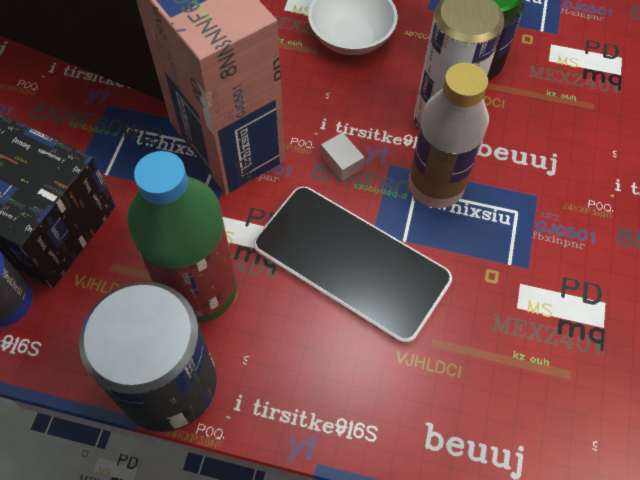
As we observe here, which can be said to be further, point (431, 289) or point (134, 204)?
point (431, 289)

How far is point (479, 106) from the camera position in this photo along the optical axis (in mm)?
523

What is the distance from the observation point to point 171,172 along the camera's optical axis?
0.431m

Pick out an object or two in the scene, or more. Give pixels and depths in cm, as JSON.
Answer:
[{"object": "bottle", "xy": [450, 137], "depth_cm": 53.4}, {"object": "box", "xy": [220, 82], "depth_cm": 50.3}]

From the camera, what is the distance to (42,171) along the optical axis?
544mm

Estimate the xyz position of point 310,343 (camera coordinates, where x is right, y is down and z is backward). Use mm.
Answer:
(-7, 81, -562)

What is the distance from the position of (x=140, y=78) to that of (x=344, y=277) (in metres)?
0.260

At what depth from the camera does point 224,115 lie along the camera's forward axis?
535 millimetres

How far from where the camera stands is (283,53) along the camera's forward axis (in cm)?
70.0

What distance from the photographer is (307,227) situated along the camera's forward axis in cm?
60.1

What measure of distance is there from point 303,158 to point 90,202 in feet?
0.613

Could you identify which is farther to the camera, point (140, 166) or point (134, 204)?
point (134, 204)

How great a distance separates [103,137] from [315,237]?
22.0cm

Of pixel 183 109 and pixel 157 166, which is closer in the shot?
pixel 157 166

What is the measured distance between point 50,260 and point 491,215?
0.364 m

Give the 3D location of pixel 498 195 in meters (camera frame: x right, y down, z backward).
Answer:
(0.156, -0.039, -0.627)

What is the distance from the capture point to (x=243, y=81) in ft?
1.700

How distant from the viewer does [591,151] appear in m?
0.650
